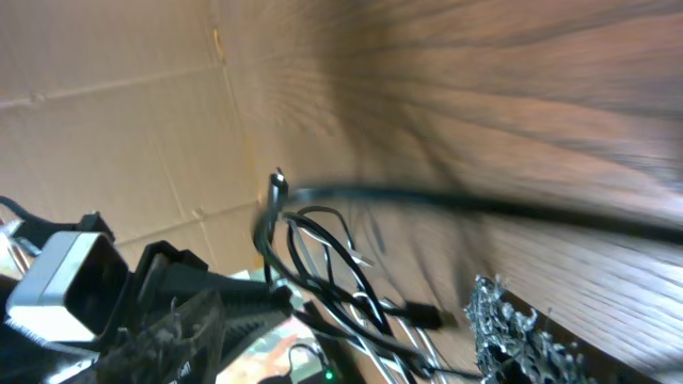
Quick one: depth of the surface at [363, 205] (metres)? approx. 0.296 metres
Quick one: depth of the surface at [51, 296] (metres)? approx. 0.149 metres
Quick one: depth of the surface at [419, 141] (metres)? approx. 0.191 metres
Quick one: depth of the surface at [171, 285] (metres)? approx. 0.211 metres
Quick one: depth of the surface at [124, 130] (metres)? approx. 0.841 metres
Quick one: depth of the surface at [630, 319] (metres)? approx. 0.111 metres
